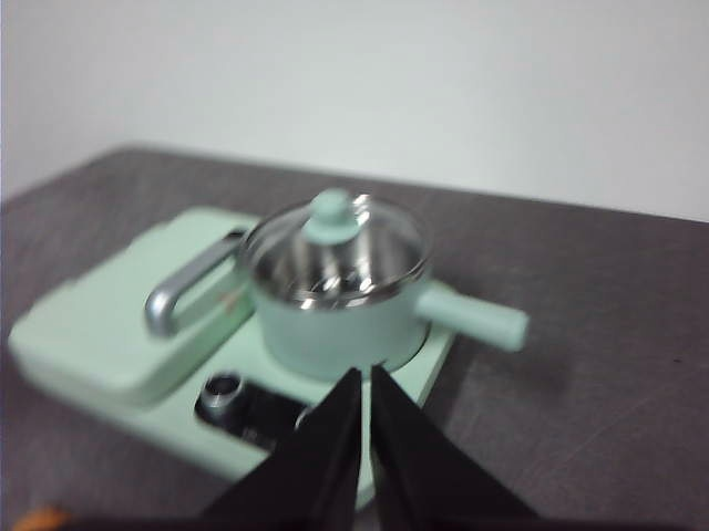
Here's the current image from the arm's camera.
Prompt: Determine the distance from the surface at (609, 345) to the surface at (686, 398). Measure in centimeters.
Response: 8.0 cm

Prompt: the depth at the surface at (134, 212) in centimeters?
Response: 79.8 cm

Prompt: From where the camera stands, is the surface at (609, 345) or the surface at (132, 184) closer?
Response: the surface at (609, 345)

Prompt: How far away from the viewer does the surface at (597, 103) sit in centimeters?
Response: 66.1 cm

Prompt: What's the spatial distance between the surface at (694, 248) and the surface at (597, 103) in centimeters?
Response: 22.2 cm

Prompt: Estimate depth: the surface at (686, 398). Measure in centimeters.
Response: 44.4 cm

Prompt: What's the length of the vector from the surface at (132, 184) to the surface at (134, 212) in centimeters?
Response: 12.0 cm

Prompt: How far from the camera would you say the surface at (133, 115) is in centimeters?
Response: 102.9 cm

